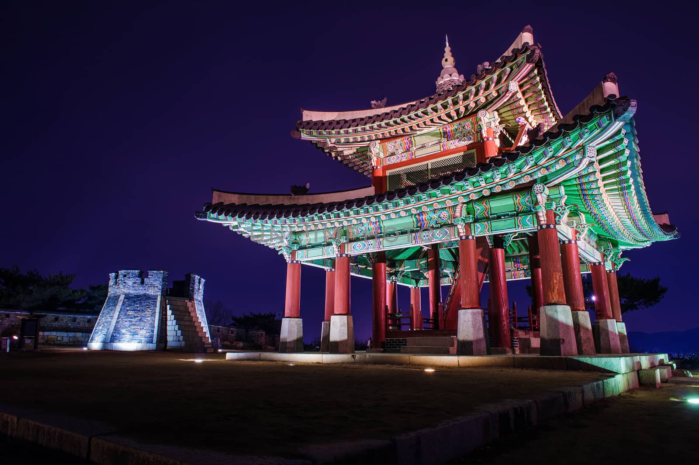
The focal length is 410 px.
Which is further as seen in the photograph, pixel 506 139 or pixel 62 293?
pixel 62 293

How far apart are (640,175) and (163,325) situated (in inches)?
1152

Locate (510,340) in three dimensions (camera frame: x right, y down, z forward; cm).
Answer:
(536, 361, 1361)

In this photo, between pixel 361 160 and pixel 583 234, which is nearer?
pixel 583 234

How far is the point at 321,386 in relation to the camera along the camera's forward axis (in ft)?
18.4

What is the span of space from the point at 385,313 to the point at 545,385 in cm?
1039

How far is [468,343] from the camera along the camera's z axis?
36.7ft

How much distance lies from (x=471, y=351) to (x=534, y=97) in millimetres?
8106

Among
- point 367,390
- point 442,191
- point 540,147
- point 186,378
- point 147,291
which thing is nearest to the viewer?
point 367,390

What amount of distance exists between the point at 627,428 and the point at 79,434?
4519 mm

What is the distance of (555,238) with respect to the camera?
424 inches

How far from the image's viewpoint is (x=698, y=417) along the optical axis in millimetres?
4457

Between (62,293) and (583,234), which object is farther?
(62,293)

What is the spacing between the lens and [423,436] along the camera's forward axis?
257 cm

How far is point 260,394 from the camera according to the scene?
4754 mm

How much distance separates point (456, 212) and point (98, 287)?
1510 inches

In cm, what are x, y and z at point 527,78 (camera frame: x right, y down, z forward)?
(521, -453, 1200)

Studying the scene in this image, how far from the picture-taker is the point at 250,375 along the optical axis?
7.45 m

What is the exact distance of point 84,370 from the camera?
8016mm

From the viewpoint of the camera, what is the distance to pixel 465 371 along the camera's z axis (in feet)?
26.8

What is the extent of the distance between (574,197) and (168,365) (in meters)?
12.1

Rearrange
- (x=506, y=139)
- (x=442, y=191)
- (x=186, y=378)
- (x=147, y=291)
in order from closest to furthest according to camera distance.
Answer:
(x=186, y=378) < (x=442, y=191) < (x=506, y=139) < (x=147, y=291)

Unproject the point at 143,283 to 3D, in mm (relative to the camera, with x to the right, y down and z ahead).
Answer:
(-15399, 3829, 30625)
